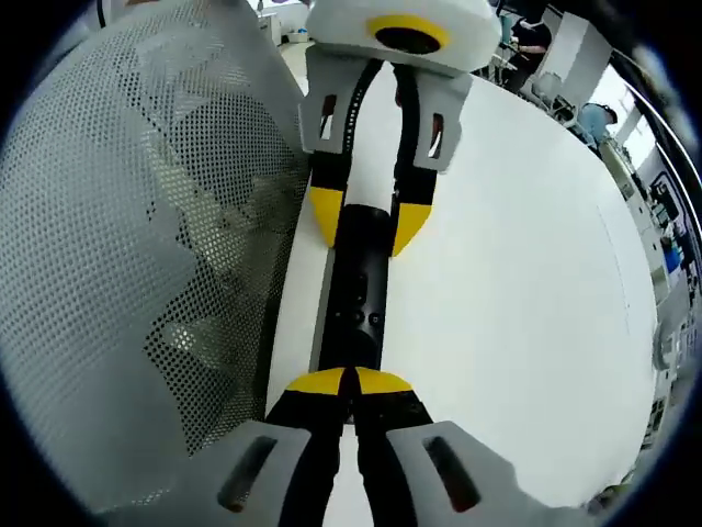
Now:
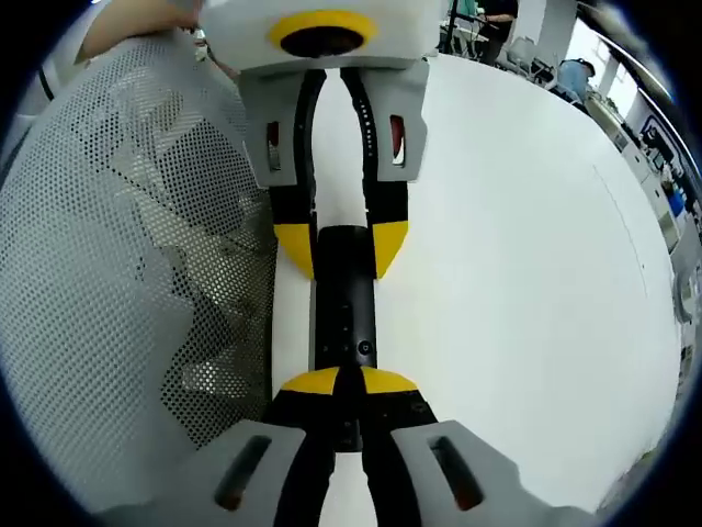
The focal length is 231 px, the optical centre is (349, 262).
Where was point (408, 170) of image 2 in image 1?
[440, 162]
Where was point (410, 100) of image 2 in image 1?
[453, 104]
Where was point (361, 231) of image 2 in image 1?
[381, 213]
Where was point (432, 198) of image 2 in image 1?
[450, 198]
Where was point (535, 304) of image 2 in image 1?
[529, 312]
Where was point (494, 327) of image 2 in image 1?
[491, 324]
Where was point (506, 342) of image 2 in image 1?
[500, 340]
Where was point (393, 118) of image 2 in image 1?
[435, 115]
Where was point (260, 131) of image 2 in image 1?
[319, 100]
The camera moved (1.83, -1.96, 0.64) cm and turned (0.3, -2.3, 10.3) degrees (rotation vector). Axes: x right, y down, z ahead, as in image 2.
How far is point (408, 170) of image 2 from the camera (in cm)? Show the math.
In image 1: (440, 162)
Lens distortion: too large to triangulate
Depth: about 11.0 cm
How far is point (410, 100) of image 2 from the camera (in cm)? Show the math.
In image 1: (453, 104)
Lens distortion: too large to triangulate
Depth: about 8.7 cm
